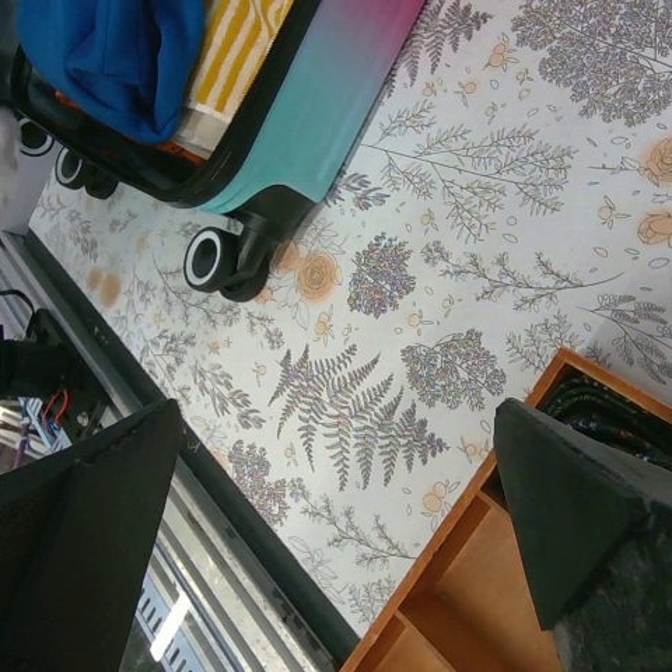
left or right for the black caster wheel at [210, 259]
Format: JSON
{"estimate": "left"}
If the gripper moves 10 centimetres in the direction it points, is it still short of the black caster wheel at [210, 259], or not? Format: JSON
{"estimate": true}
